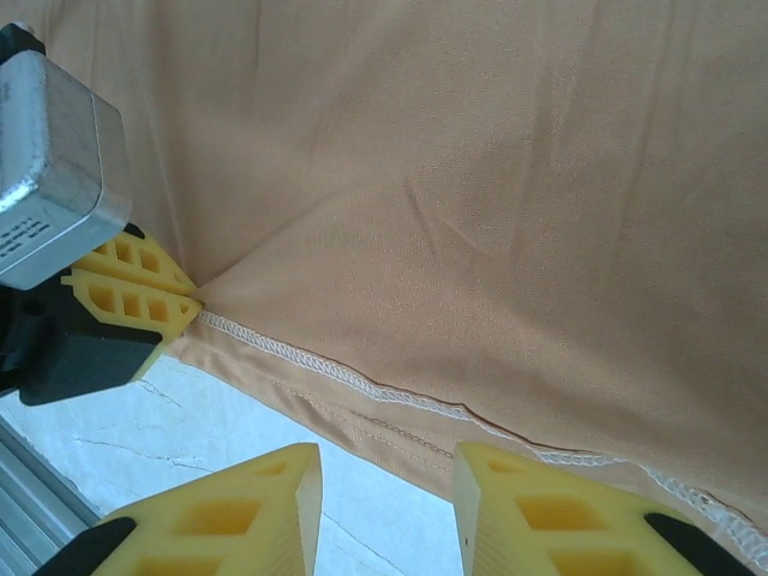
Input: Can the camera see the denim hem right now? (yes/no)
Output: No.
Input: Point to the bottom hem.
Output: 360,387
